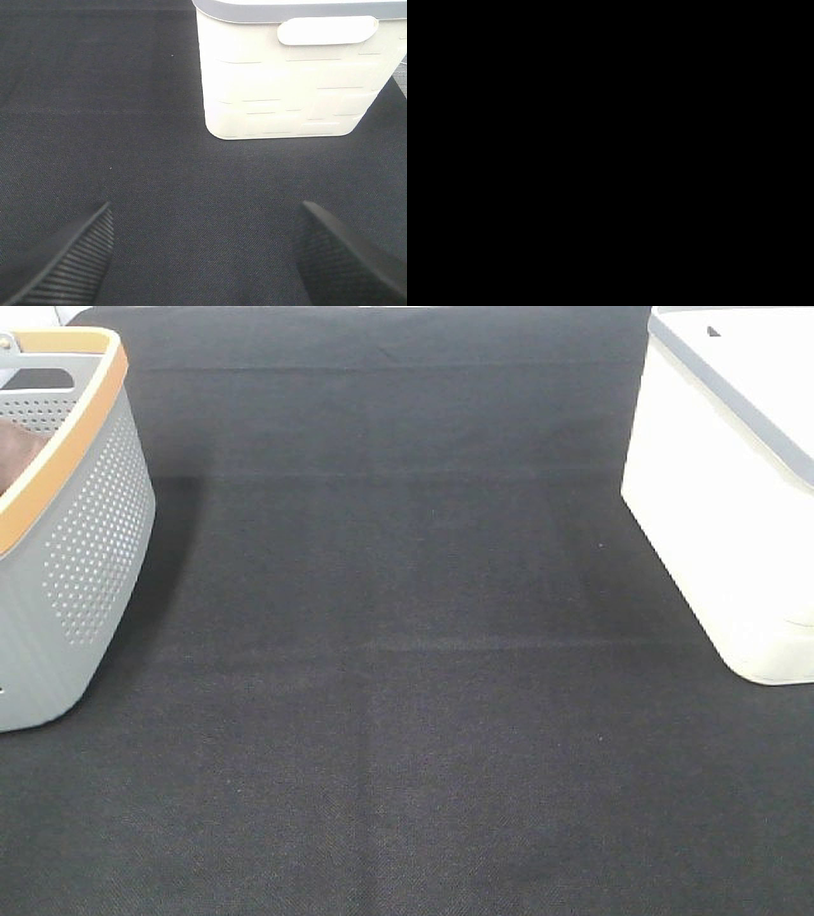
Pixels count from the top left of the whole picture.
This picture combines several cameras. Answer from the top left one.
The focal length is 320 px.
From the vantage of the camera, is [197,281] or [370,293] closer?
[370,293]

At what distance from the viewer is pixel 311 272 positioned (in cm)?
10.1

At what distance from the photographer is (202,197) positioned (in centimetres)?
37.3

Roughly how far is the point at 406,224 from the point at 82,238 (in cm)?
37.1

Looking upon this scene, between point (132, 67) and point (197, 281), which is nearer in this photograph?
point (197, 281)

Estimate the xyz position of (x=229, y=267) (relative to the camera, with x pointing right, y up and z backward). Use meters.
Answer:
(0.026, -0.127, -0.324)

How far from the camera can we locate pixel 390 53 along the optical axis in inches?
12.06

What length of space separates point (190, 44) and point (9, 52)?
30.4cm

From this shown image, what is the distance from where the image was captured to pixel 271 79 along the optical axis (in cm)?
32.8

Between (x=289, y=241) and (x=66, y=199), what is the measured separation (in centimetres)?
25.5

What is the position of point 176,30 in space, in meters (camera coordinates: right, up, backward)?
(-0.049, 0.202, -0.579)

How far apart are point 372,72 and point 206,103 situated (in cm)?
18.0

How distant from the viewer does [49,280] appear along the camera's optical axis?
2.87 inches

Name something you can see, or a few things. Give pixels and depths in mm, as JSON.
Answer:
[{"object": "white bin", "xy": [296, 70], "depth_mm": 320}]

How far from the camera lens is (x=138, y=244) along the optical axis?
1.112 ft

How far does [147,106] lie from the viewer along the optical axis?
0.463 metres

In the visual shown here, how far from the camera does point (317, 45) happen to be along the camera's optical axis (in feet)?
0.962
